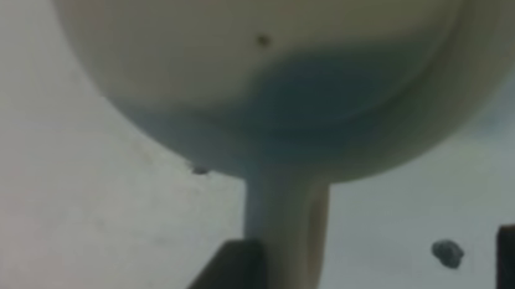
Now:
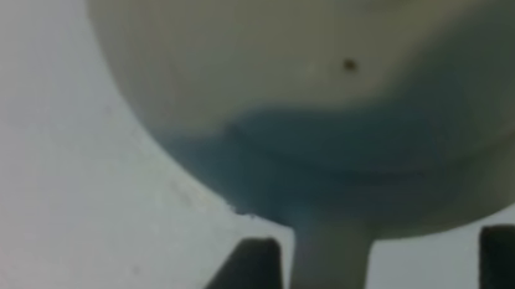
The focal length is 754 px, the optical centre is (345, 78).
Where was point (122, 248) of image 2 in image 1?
[86, 202]
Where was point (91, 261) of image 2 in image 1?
[56, 213]
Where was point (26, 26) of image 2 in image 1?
out of view
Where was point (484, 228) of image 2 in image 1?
on the gripper
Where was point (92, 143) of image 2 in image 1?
[60, 102]
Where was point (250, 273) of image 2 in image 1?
on the gripper
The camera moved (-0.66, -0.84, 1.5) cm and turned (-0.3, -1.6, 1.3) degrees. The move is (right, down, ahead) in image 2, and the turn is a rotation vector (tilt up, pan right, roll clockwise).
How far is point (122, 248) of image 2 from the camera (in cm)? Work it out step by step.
In image 1: (86, 202)
Lens distortion: small
Corrected for the turn = (86, 202) rotated by (0.3, 1.6, -1.3) degrees = (112, 202)
Parallax in y = 202 − 248 = -46 px
Pixels from centre = 202 − 78 = 124 px
Depth = (focal length × move down − pixels from centre × move ahead) ÷ parallax = (754 × (-0.84) − 124 × 1.5) ÷ (-46) = (-633.36 − 186) ÷ (-46) = -819.36 ÷ (-46) = 17.8 cm
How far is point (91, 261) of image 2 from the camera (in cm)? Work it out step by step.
In image 1: (56, 213)
Lens distortion: small
Corrected for the turn = (56, 213) rotated by (0.3, 1.6, -1.3) degrees = (83, 214)
Parallax in y = 214 − 261 = -47 px
Pixels from centre = 214 − 78 = 136 px
Depth = (focal length × move down − pixels from centre × move ahead) ÷ parallax = (754 × (-0.84) − 136 × 1.5) ÷ (-47) = (-633.36 − 204) ÷ (-47) = -837.36 ÷ (-47) = 17.8 cm
